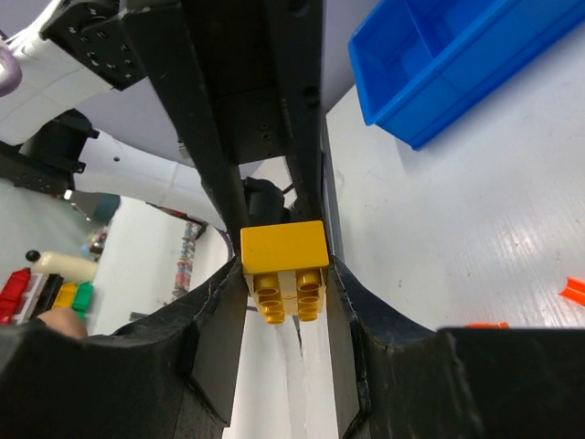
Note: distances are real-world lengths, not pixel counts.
The spot at pixel 216,291 and the spot at pixel 505,183 are 334 mm apart.
Between the spot at pixel 247,292 and the spot at pixel 216,291, the one that lies farther from the camera is the spot at pixel 247,292.
Measured from the camera, the closer of the spot at pixel 505,183 and the spot at pixel 62,220 is the spot at pixel 505,183.
Seen from the camera, the spot at pixel 196,324 lies at a depth of 79 mm.
Between the spot at pixel 151,301 and the spot at pixel 7,208, the greater distance from the camera belongs to the spot at pixel 7,208.
